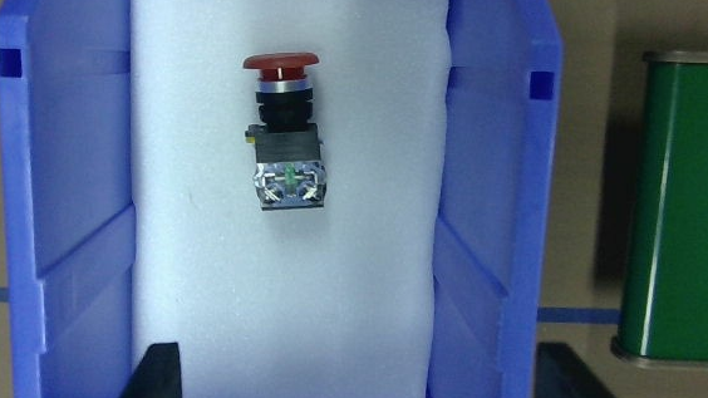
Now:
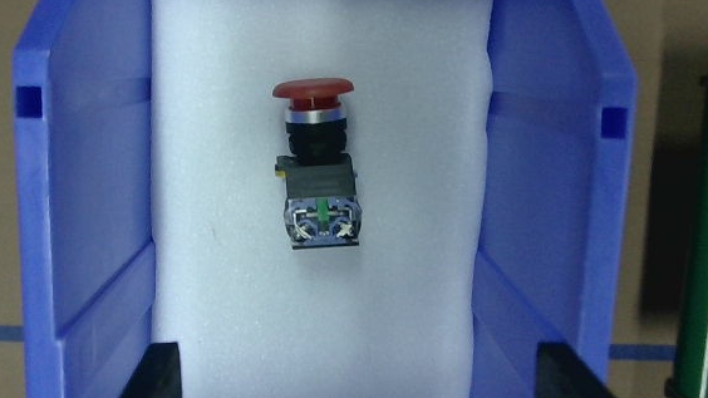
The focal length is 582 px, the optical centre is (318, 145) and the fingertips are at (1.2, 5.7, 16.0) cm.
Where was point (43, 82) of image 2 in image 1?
[22, 44]
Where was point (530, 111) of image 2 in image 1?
[481, 82]
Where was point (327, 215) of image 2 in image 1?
[294, 179]
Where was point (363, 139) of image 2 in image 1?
[330, 111]
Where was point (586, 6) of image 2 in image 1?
out of view
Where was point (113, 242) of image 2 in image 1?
[93, 201]
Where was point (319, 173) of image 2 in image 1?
[286, 139]
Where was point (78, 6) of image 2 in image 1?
out of view
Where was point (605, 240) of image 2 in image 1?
[534, 193]
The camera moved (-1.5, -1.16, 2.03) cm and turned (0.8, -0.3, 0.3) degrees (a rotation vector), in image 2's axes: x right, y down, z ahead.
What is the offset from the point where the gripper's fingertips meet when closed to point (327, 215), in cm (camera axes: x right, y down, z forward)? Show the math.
Match in image 1: (294, 179)
Lens distortion: small
Corrected for the turn = (294, 179) rotated by (-0.8, 0.3, -0.3) degrees = (297, 187)
Disparity in x = 297 - 327 = -30 px
Pixels from centre = 297 - 318 = -21 px
Depth = (focal length × move right - pixels from centre × move ahead) / disparity = (582 × (-1.5) - (-21) × 2.03) / (-30) = (-873 - (-42.63)) / (-30) = -830.37 / (-30) = 27.7 cm
Right of the camera = (x - centre x) × depth / focal length = (327 - 318) × 27.7 / 582 = 0.4 cm
Down from the camera = (y - centre y) × depth / focal length = (215 - 145) × 27.7 / 582 = 3.3 cm
Offset = (right, down, depth) - fingertips = (0.4, 3.3, 27.7) - (1.2, 5.7, 16.0) = (-0.8, -2.4, 11.7) cm
If I closed now, would that point be between the fingertips? no
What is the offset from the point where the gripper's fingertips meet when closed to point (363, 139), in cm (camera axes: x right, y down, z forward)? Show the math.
Match in image 1: (330, 111)
Lens distortion: small
Corrected for the turn = (330, 111) rotated by (-0.8, 0.3, -0.3) degrees = (333, 119)
Disparity in x = 333 - 363 = -30 px
Pixels from centre = 333 - 318 = 15 px
Depth = (focal length × move right - pixels from centre × move ahead) / disparity = (582 × (-1.5) - 15 × 2.03) / (-30) = (-873 - 30.45) / (-30) = -903.45 / (-30) = 30.1 cm
Right of the camera = (x - centre x) × depth / focal length = (363 - 318) × 30.1 / 582 = 2.3 cm
Down from the camera = (y - centre y) × depth / focal length = (139 - 145) × 30.1 / 582 = -0.3 cm
Offset = (right, down, depth) - fingertips = (2.3, -0.3, 30.1) - (1.2, 5.7, 16.0) = (1.1, -6.0, 14.1) cm
If I closed now, would that point be between the fingertips? no
